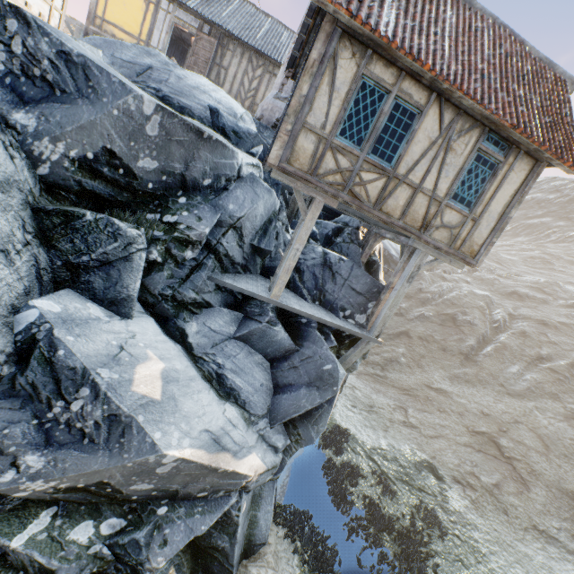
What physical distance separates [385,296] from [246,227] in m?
4.57

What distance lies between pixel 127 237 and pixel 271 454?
6.14m

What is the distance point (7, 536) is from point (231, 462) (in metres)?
3.45

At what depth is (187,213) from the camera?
21.1 ft

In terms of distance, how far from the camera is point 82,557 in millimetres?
4902

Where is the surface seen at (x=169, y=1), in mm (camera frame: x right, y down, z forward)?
(-5916, -14440, 14508)

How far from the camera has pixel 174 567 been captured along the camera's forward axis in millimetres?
5980

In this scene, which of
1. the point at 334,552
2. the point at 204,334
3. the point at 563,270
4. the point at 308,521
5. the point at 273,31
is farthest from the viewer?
the point at 563,270

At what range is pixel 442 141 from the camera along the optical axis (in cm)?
675

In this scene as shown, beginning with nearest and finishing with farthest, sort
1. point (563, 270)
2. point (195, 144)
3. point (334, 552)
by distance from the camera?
point (195, 144)
point (334, 552)
point (563, 270)

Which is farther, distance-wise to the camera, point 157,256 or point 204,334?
point 204,334

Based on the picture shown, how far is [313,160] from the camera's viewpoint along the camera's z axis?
6.54 meters

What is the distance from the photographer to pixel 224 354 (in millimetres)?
7469

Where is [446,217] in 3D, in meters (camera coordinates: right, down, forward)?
(4.10, -1.79, 7.39)

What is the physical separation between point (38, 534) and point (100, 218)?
5253mm

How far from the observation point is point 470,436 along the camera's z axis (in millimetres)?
16547

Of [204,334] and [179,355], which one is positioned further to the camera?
[204,334]

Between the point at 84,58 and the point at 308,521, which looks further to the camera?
the point at 308,521

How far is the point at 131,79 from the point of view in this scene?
22.2ft

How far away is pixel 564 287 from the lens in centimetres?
3906

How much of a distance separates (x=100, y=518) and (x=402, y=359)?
71.0 feet

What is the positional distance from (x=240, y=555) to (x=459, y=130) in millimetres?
11894

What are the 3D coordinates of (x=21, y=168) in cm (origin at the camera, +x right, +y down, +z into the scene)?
(-385, -172, 415)
